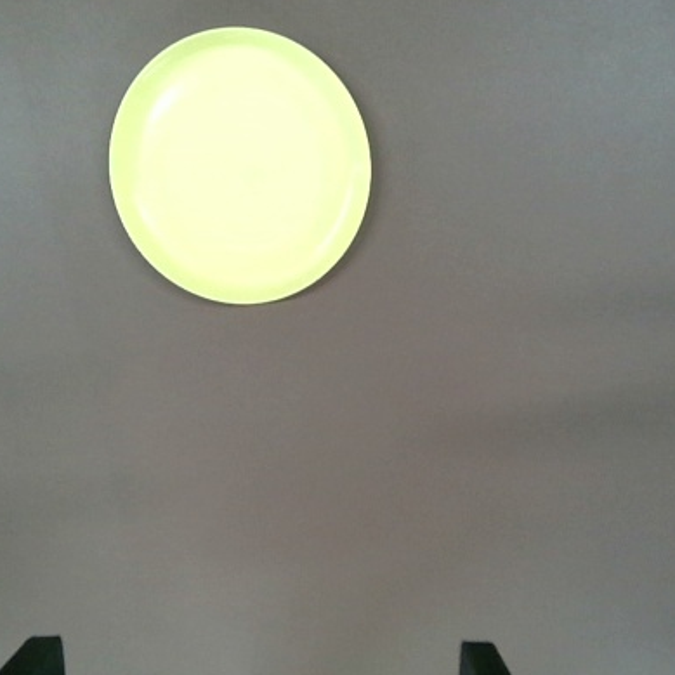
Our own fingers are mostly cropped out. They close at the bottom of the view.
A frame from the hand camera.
The distance separating the yellow plate @ (236, 146) from the fingertips is 0.403 meters.
